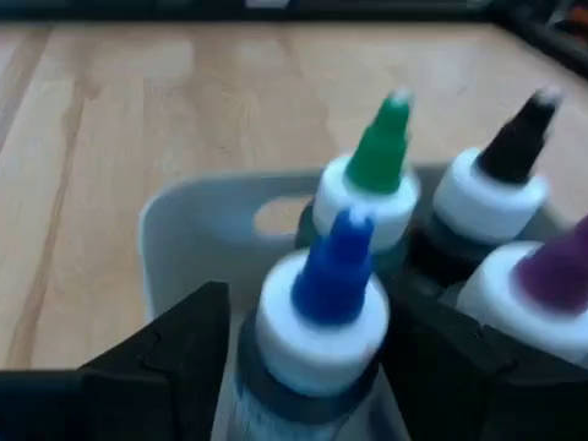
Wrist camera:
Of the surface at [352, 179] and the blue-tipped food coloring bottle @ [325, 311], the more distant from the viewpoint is the surface at [352, 179].
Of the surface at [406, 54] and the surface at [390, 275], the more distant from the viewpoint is the surface at [406, 54].
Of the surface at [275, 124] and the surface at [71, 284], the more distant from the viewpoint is the surface at [275, 124].
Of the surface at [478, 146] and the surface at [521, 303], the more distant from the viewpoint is the surface at [478, 146].
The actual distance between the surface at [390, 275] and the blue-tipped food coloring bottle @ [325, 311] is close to 1.9 in.
